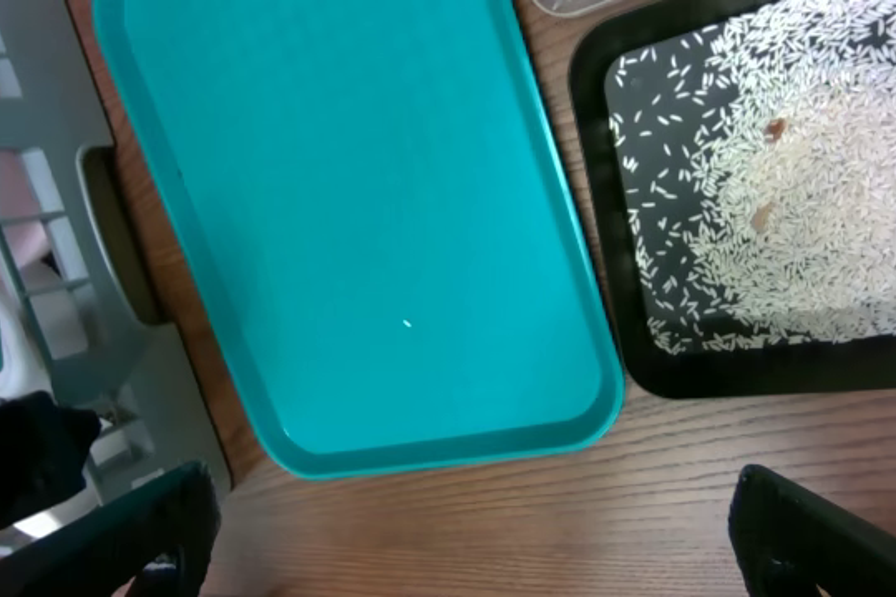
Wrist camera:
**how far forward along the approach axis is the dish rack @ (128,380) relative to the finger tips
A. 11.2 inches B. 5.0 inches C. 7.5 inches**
A. 11.2 inches

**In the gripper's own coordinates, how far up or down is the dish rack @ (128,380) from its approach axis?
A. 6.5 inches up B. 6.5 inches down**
B. 6.5 inches down

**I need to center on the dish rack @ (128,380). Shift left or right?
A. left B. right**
A. left

